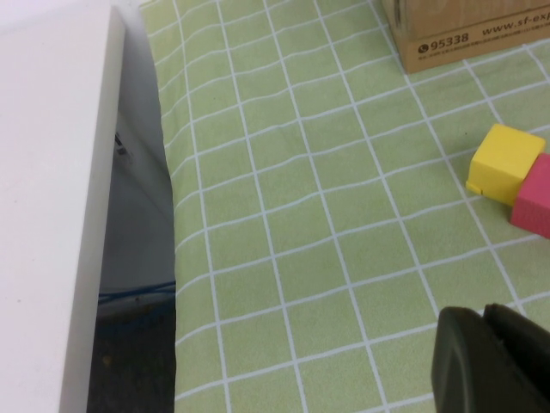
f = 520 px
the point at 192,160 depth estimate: 45.4 centimetres
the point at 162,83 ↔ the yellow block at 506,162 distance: 35.2 centimetres
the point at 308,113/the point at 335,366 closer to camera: The point at 335,366
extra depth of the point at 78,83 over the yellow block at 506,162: 19.4 centimetres
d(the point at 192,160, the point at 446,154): 21.0 centimetres
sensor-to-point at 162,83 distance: 54.5 centimetres
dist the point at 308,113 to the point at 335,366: 21.8 centimetres
